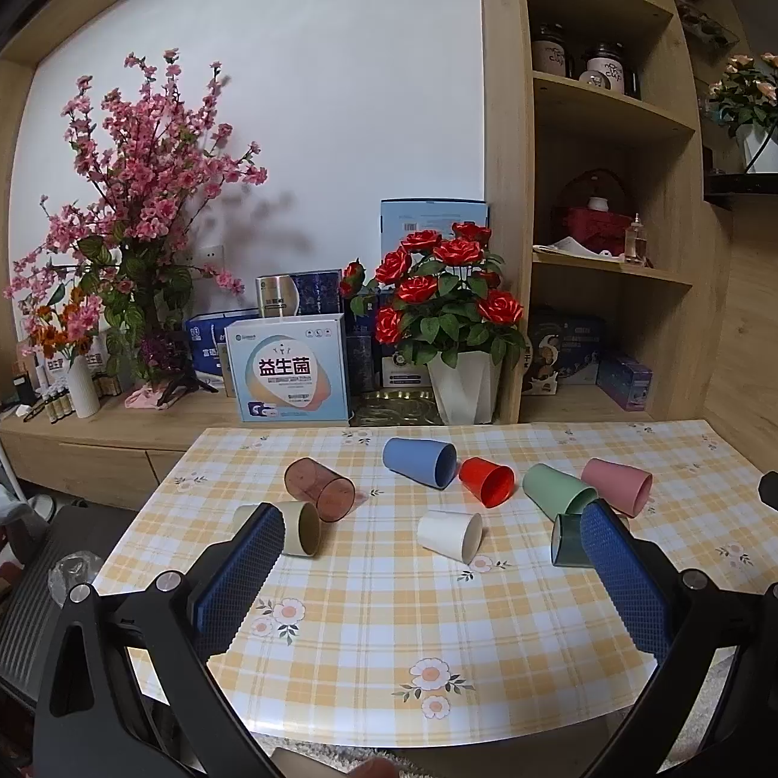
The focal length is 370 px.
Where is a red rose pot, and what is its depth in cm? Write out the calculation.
Position in the image: (463, 383)
Endpoints: (433, 390), (497, 386)
Size in pixels = √((497 − 433)² + (390 − 386)²) = 64 px
Physical size ≈ 13.3 cm
Depth = focal length × physical size / size in pixels = 370 × 13.3 / 64 = 76.9 cm
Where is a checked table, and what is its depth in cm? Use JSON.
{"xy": [373, 629], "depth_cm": 33.2}
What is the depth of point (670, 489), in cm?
53.7
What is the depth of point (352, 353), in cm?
89.8
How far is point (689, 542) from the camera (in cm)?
41.5
